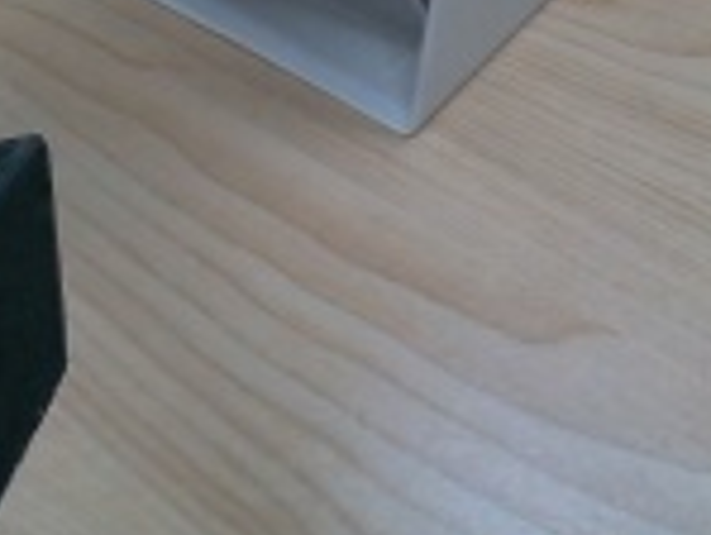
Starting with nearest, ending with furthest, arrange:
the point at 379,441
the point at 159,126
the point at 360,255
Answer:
1. the point at 379,441
2. the point at 360,255
3. the point at 159,126

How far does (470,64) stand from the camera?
10.08 inches

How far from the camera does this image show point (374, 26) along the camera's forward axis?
272mm

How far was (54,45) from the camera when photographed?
0.274 meters

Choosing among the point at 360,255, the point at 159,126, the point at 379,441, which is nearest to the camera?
the point at 379,441

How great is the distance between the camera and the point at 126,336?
0.222m

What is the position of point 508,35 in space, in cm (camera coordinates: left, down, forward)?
(-4.0, -6.1, 26.8)

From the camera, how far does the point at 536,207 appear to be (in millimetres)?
239

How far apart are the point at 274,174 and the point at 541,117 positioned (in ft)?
0.222

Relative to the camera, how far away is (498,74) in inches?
10.41

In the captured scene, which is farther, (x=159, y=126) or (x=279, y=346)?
(x=159, y=126)

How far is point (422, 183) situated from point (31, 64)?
0.109 meters

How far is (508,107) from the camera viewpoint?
258 millimetres

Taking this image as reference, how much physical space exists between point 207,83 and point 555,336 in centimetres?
11.0

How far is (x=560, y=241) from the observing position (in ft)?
0.767

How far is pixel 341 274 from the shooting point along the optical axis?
23.0 cm

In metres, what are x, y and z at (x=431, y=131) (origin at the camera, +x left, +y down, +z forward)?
(-0.019, -0.034, 0.253)

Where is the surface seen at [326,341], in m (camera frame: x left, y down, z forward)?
(0.006, 0.015, 0.220)

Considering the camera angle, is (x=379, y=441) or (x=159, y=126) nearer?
(x=379, y=441)

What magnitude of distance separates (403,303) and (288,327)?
0.025m

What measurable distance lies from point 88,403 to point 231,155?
0.230ft

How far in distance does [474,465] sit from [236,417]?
48mm
